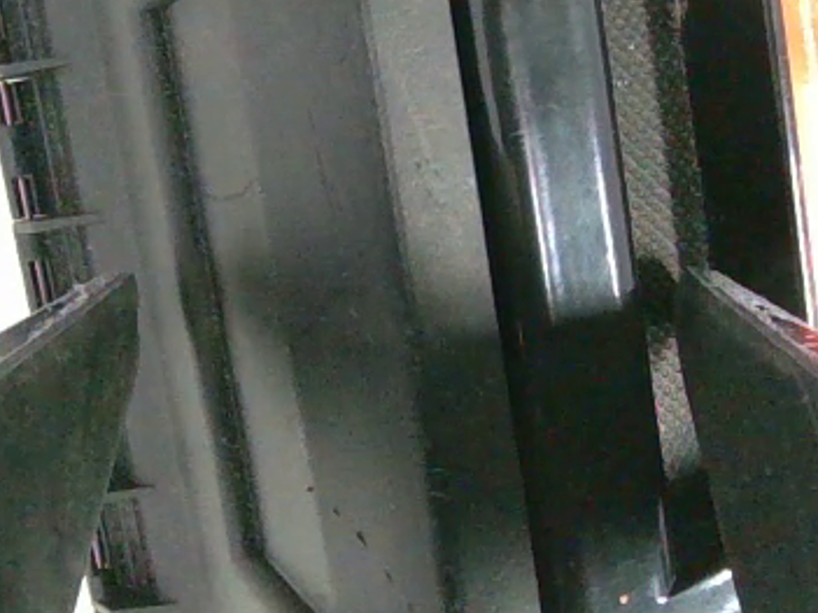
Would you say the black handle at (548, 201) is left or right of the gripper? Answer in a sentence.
Horizontally, the black handle at (548, 201) is offset from the gripper to the right.
